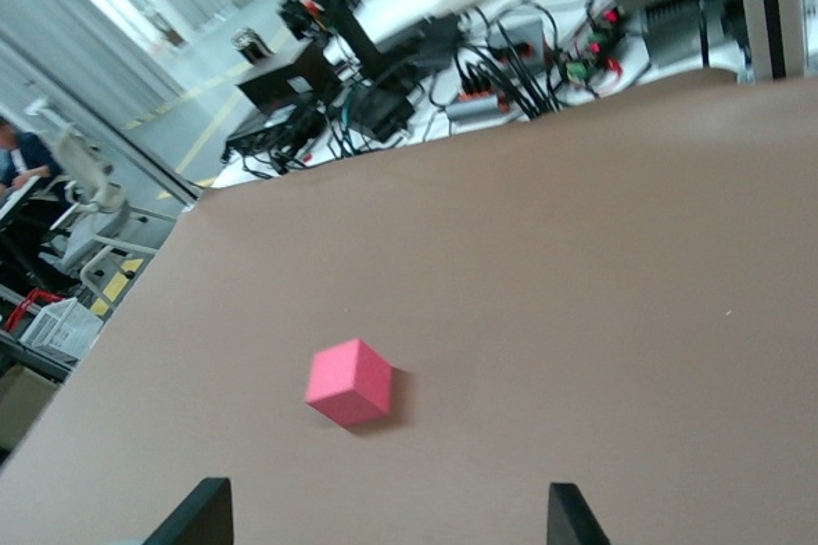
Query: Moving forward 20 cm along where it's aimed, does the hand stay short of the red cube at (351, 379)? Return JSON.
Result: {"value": true}
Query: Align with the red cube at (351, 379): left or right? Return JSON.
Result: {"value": "left"}
